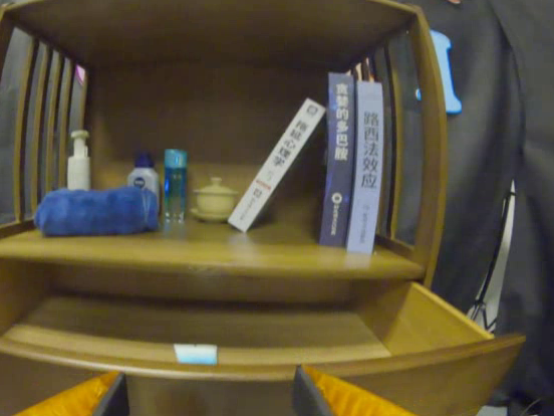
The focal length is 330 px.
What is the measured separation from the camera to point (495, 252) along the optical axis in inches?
33.87

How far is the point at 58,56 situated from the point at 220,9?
30.5 centimetres

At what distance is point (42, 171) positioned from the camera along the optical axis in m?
0.434

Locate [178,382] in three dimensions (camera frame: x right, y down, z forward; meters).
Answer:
(-0.046, 0.099, 0.136)

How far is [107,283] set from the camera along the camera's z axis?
41.8cm

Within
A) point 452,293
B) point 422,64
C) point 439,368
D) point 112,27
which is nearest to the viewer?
point 439,368

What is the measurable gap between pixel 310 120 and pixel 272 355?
0.361m

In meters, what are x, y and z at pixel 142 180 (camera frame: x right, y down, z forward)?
(-0.241, -0.063, 0.559)

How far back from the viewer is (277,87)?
636 mm

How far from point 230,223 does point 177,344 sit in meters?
0.228

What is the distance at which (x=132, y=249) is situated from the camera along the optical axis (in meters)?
0.333

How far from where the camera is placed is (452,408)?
177mm

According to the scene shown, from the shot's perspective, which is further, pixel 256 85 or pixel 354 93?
pixel 256 85

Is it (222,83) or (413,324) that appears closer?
(413,324)

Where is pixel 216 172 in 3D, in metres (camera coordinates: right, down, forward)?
(-0.116, -0.081, 0.632)

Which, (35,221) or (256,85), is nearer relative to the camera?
(35,221)

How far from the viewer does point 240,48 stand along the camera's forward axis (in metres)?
0.530

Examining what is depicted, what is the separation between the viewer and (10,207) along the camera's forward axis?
1.821 feet

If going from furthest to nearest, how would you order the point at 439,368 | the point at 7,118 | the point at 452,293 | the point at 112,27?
1. the point at 452,293
2. the point at 7,118
3. the point at 112,27
4. the point at 439,368

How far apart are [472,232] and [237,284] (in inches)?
28.45

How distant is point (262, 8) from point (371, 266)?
1.338 feet

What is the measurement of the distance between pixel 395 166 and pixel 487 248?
0.660 m

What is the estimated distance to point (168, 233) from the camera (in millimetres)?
429
